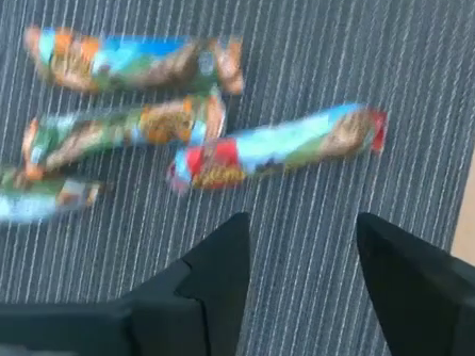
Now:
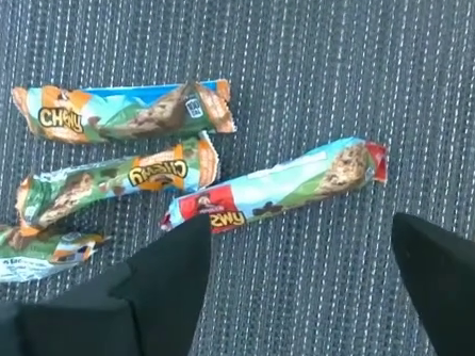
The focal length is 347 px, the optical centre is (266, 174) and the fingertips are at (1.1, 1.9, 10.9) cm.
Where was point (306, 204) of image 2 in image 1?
[305, 166]
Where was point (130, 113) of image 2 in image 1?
[141, 64]
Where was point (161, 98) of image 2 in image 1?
[173, 52]
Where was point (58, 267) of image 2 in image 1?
[60, 209]
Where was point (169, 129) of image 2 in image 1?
[179, 82]
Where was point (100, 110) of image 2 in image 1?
[112, 58]
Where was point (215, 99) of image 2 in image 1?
[226, 58]
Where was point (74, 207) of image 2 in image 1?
[79, 151]
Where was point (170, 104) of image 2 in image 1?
[183, 59]
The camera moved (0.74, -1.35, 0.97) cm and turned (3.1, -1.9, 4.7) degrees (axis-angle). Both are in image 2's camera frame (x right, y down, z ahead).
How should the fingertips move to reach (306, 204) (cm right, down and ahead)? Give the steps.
Same point in image 1: (305, 166)
Lens distortion: small
With the camera's turn undone = (305, 166) rotated by (-3.1, 1.9, -4.7) degrees = (317, 181)
Parallax in y = 181 - 204 = -23 px
Pixels from centre = 181 - 174 = 7 px
Depth = (focal length * move down - pixels from centre * move ahead) / parallax = (347 * (-1.35) - 7 * 0.97) / (-23) = (-468.45 - 6.79) / (-23) = -475.24 / (-23) = 20.7 cm
Right of the camera = (x - centre x) * depth / focal length = (306 - 266) * 20.7 / 347 = 2.4 cm
Down from the camera = (y - centre y) * depth / focal length = (204 - 174) * 20.7 / 347 = 1.8 cm
From the fingertips = (right, down, depth) - fingertips = (2.4, 1.8, 20.7) - (1.1, 1.9, 10.9) = (1.3, -0.1, 9.8) cm
Between the fingers? no
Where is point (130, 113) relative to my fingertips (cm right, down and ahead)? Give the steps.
Same point in image 1: (141, 64)
Lens distortion: small
With the camera's turn undone = (141, 64) rotated by (-3.1, 1.9, -4.7) degrees = (148, 95)
Parallax in x = 148 - 130 = 18 px
Pixels from centre = 148 - 266 = -118 px
Depth = (focal length * move right - pixels from centre * move ahead) / parallax = (347 * 0.74 - (-118) * 0.97) / 18 = (256.78 - (-114.46)) / 18 = 371.24 / 18 = 20.6 cm
Right of the camera = (x - centre x) * depth / focal length = (130 - 266) * 20.6 / 347 = -8.1 cm
Down from the camera = (y - centre y) * depth / focal length = (113 - 174) * 20.6 / 347 = -3.6 cm
From the fingertips = (right, down, depth) - fingertips = (-8.1, -3.6, 20.6) - (1.1, 1.9, 10.9) = (-9.2, -5.5, 9.7) cm
Between the fingers? no
